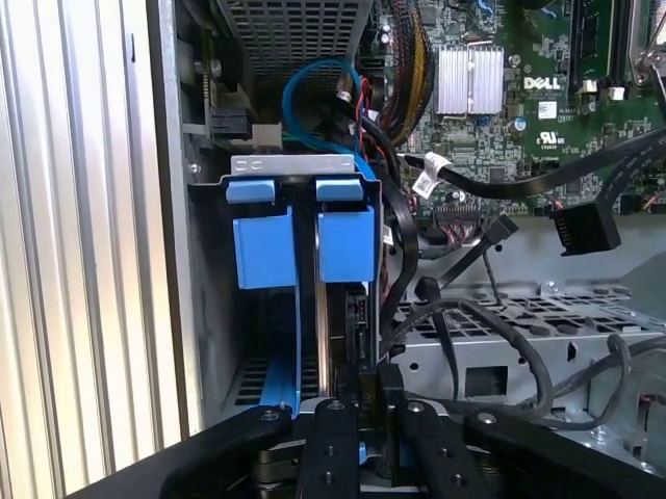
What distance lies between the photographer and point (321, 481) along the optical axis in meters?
0.081

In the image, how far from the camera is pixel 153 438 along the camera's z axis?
0.317 metres

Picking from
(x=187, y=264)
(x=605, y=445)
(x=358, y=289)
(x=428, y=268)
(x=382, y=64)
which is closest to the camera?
(x=187, y=264)

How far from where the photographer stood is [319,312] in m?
0.160

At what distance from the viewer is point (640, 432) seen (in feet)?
0.625

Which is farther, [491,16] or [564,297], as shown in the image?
[564,297]

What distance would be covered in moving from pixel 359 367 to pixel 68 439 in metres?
0.281

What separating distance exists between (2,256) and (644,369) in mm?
397

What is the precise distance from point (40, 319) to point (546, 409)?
1.112 ft

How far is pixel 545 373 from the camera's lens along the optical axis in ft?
0.722

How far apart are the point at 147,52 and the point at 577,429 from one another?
346mm

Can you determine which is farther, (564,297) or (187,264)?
(564,297)

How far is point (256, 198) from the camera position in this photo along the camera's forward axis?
14.3 cm

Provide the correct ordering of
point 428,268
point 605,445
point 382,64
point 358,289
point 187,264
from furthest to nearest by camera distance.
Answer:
point 428,268 → point 382,64 → point 605,445 → point 358,289 → point 187,264

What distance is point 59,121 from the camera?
28.1 cm

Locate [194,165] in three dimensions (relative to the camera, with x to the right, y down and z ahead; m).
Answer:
(-0.051, -0.032, 0.149)

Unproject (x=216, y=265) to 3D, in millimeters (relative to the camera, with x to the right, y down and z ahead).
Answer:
(-51, 5, 181)

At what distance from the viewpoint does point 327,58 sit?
0.187 m

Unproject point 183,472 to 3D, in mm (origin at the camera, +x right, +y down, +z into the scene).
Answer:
(-33, 48, 89)

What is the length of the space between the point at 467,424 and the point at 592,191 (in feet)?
0.848

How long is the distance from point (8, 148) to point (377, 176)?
261 mm

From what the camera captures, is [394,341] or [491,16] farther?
[491,16]

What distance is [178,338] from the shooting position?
140 mm
